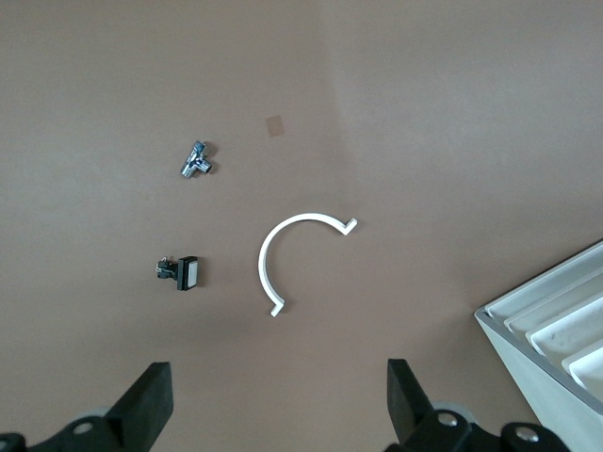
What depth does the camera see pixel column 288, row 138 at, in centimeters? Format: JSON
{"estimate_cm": 56.5}

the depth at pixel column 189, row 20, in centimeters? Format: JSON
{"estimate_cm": 55.2}

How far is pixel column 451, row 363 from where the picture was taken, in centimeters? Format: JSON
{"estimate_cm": 59.1}

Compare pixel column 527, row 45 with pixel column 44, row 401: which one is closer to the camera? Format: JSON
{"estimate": "pixel column 527, row 45"}

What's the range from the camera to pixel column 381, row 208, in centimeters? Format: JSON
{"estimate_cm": 57.0}

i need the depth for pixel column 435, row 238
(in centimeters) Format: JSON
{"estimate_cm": 57.1}

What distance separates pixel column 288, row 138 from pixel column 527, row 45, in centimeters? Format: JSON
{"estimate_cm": 37.9}

